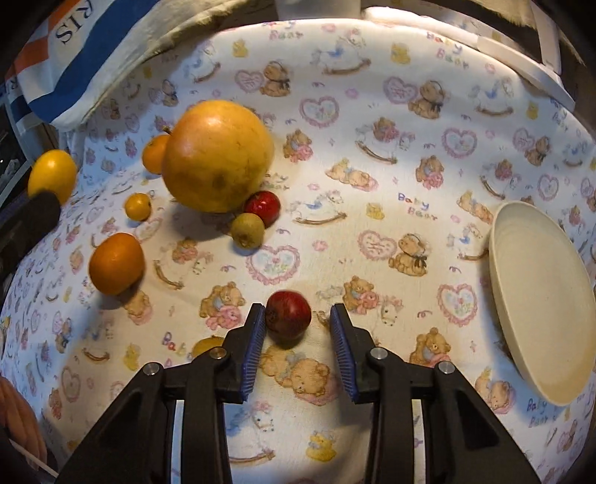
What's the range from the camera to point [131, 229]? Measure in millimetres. 185
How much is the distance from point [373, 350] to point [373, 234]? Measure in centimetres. 10.4
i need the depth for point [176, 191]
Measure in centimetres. 13.7
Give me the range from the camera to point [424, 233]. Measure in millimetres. 161
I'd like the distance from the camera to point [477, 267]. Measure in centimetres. 13.9
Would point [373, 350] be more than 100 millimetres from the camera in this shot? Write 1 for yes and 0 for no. 0
